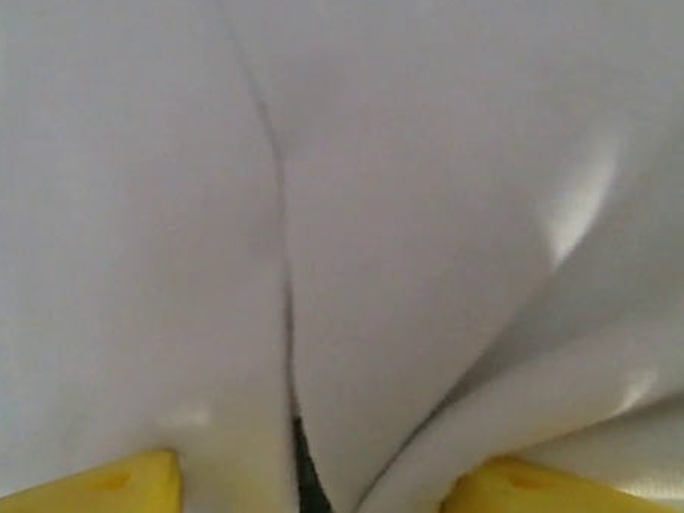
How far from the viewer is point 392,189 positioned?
8.9 centimetres

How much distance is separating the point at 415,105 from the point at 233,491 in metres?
0.067

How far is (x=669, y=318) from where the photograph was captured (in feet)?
0.268

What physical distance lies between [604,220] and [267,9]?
6.0cm

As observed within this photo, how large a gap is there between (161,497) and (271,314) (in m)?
0.031

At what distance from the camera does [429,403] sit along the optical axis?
0.089m

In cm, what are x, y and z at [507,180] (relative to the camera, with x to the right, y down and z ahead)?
(2.4, -1.1, 8.6)

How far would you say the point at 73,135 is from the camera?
0.104 m

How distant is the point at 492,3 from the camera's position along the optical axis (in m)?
0.088

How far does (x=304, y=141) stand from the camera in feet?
0.299

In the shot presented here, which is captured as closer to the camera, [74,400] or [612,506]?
[612,506]

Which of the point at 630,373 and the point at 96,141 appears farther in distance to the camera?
the point at 96,141

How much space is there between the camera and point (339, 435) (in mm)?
92

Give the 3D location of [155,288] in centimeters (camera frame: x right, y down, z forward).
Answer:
(-3.2, 0.5, 9.9)

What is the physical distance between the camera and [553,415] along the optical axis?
8.1cm

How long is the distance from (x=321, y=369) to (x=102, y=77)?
0.064m

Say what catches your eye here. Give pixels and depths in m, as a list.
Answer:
- white cloth (430, 124): 0.089 m
